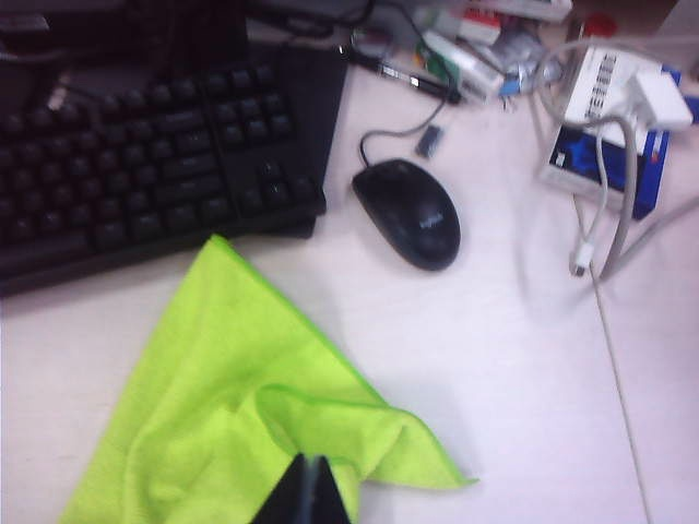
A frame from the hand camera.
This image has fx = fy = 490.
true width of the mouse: 62 mm.
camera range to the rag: 305 mm.
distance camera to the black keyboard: 367 mm.
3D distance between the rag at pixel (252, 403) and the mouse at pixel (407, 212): 181 mm.
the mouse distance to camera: 384 mm.
